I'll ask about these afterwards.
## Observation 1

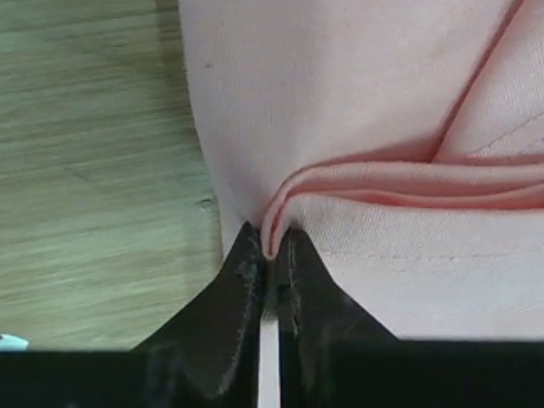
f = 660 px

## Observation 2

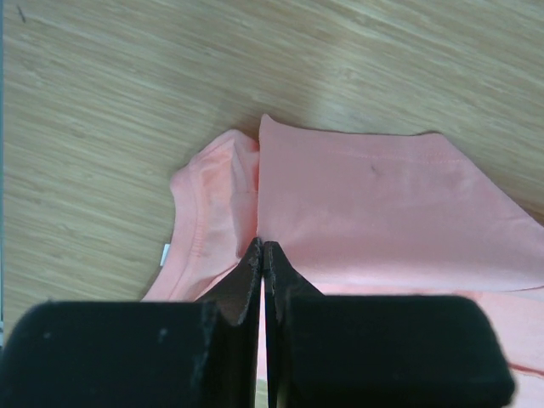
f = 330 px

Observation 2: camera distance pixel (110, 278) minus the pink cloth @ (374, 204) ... 0.064m.
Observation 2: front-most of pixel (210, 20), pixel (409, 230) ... Pixel (210, 20).
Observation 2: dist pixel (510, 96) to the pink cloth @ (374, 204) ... 0.118m.
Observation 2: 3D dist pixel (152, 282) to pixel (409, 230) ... 0.233m.
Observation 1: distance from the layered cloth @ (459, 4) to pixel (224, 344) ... 0.084m.
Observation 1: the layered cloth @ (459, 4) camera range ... 0.127m.
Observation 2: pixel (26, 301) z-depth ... 0.332m.
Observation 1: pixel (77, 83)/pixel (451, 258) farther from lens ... Pixel (451, 258).
